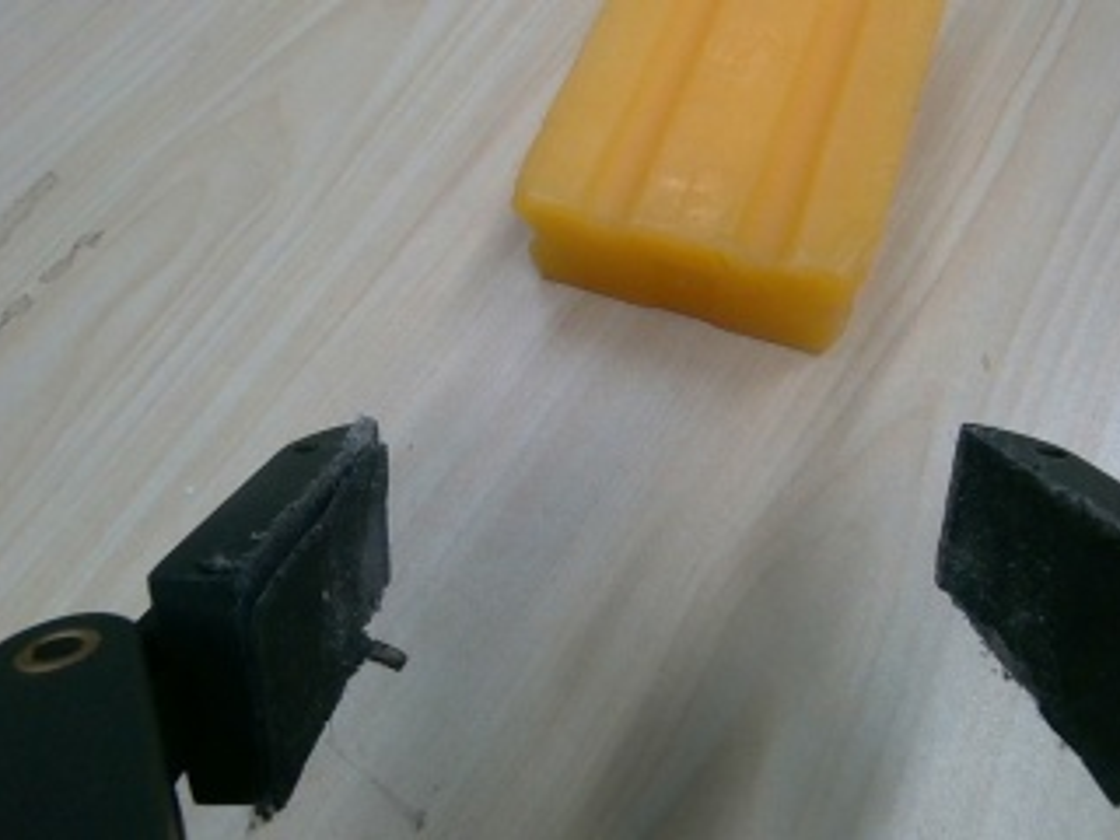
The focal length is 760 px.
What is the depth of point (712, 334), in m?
0.167
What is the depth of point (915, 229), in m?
0.172
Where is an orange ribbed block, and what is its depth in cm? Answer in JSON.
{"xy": [708, 173], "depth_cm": 14.7}
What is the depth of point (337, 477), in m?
0.081
